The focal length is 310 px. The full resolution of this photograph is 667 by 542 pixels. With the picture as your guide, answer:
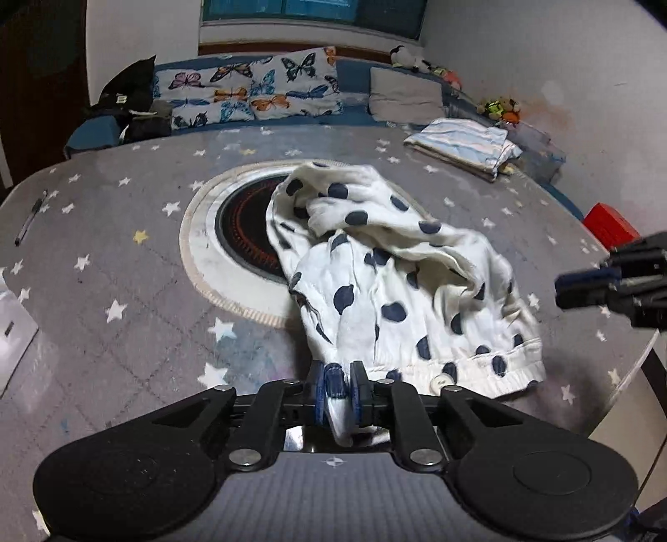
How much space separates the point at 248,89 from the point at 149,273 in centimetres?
176.0

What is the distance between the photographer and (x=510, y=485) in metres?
0.05

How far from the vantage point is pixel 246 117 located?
4.888ft

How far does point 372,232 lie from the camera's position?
256mm

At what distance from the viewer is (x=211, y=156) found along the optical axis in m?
0.45

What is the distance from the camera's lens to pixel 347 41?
79.30 inches

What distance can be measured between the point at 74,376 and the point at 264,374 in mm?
166

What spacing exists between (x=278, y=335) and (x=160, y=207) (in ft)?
0.81

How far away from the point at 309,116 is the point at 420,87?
0.92 meters

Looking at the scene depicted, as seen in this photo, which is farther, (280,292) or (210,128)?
(210,128)

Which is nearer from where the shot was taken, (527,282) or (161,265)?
(161,265)

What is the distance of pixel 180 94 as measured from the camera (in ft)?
4.42

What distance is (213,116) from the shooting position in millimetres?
1408

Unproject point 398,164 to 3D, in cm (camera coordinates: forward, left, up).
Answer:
(51.5, -11.0, 23.5)

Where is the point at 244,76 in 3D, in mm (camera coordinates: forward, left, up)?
(1457, 551, 1301)

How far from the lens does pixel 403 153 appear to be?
0.56 metres

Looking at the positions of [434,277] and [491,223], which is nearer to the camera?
[434,277]

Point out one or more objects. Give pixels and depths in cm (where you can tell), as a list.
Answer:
- red box (608, 225)
- pen (30, 217)
- round black hotplate (246, 225): 33.9 cm
- folded striped garment (462, 145): 55.7 cm
